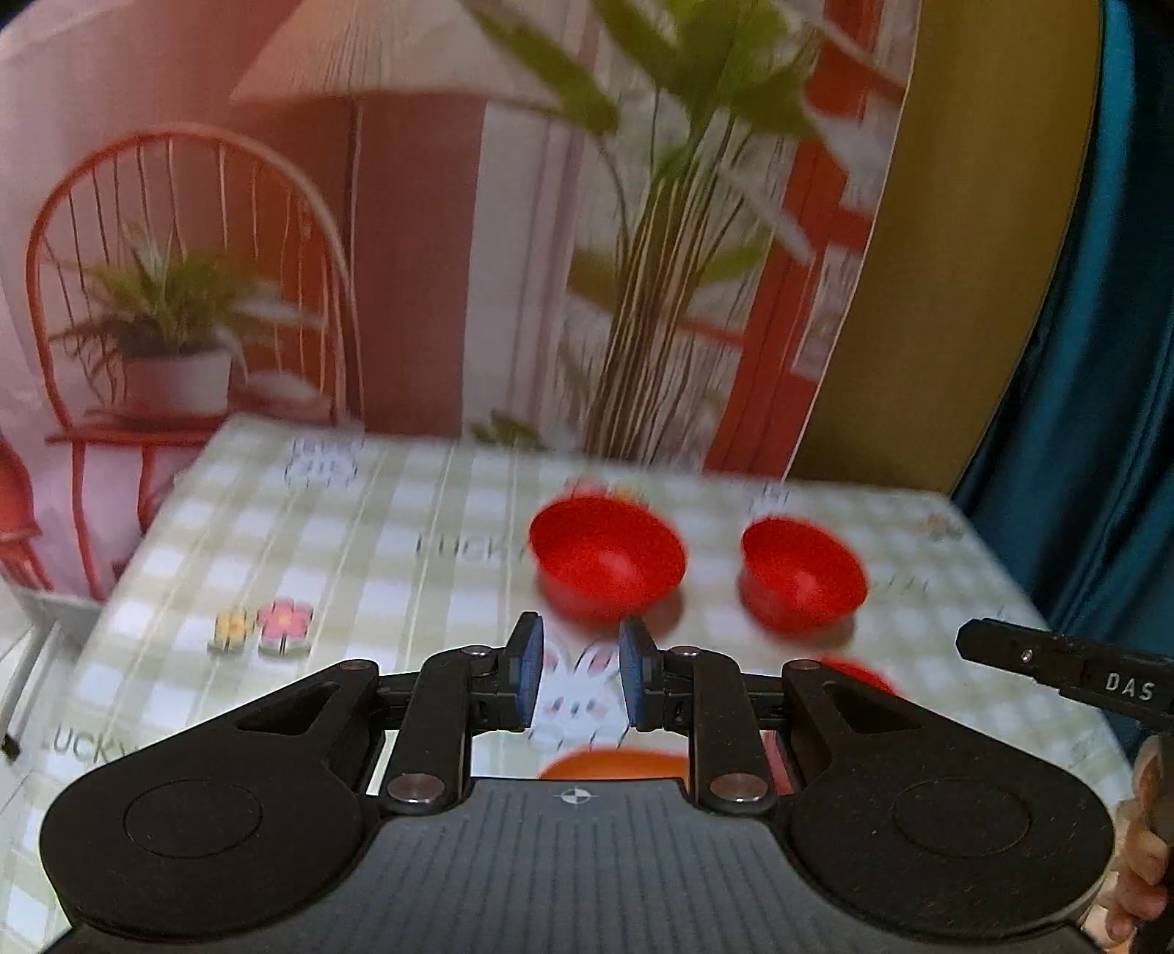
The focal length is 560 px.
How far should the jaws open to grab the red bowl at (609, 558)?
Around 10.6 cm.

For the log: distance between the green checked cloth at (397, 541) and the red bowl at (609, 558)?
Around 16.4 cm.

